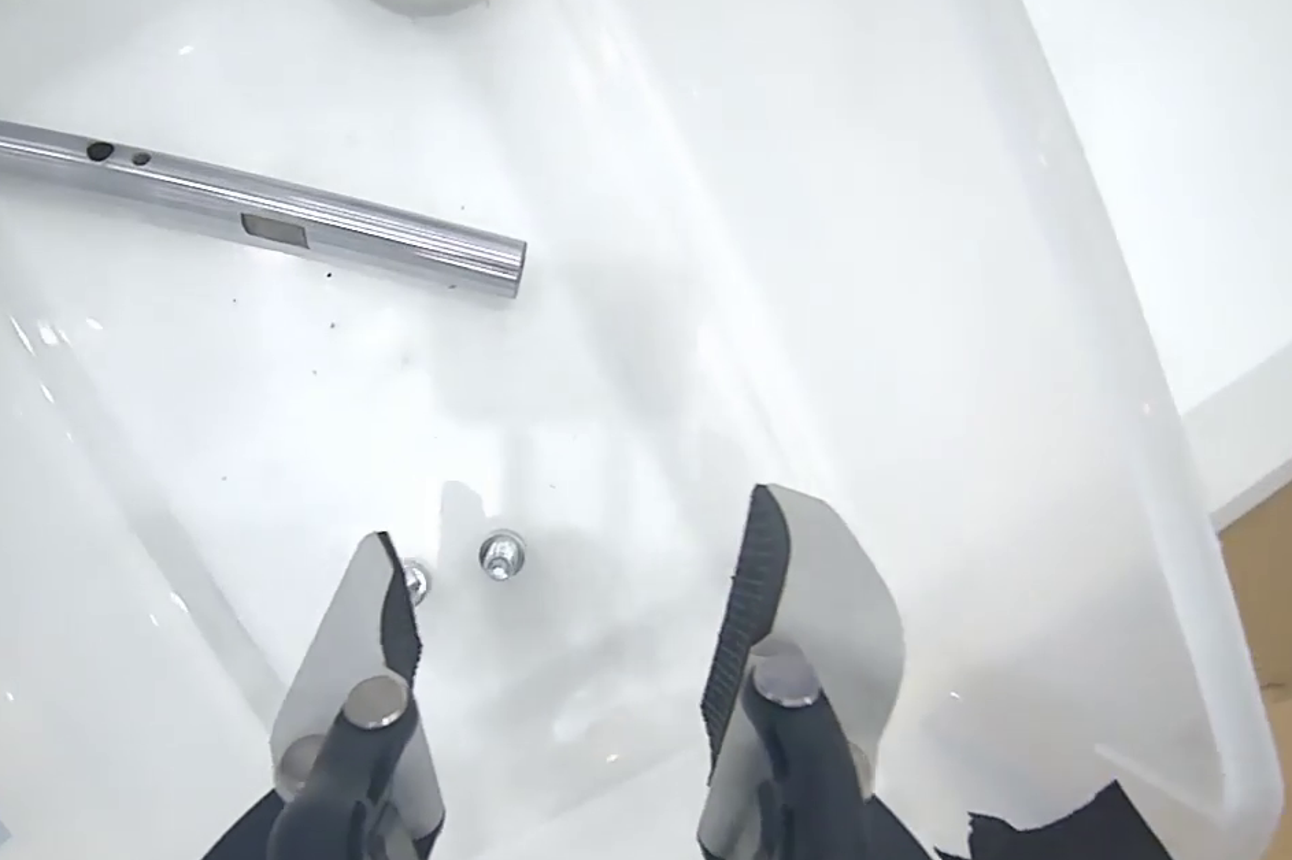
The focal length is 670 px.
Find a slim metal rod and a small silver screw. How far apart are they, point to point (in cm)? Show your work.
Slim metal rod: at (217, 203), depth ≈ 16.1 cm
Small silver screw: at (498, 559), depth ≈ 18.2 cm
Gap across the image ≈ 11.3 cm
Depth gap = 18.2 - 16.1 = 2.1 cm
Straight-line distance = √(gap across the image² + depth gap²) = √(11.3² + 2.1²) = 11.5 cm
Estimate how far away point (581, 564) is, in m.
0.185
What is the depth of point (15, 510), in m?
0.171
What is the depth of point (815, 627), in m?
0.094
